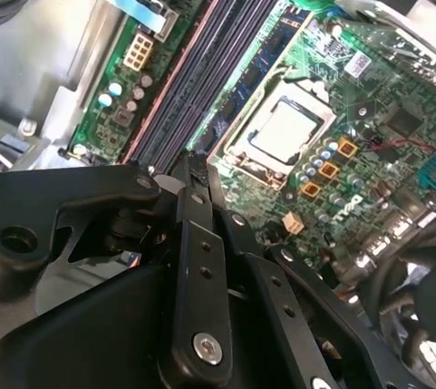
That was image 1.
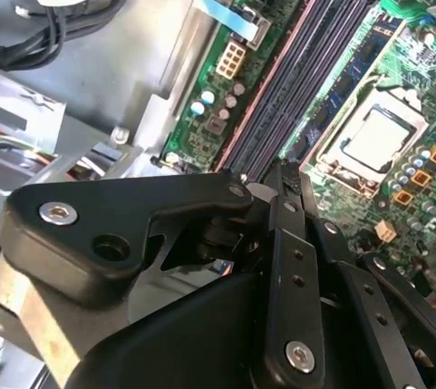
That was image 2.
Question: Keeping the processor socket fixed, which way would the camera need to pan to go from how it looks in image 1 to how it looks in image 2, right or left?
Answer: Left

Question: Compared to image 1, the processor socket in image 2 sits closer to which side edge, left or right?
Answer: Right

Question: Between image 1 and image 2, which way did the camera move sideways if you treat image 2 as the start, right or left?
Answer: Right

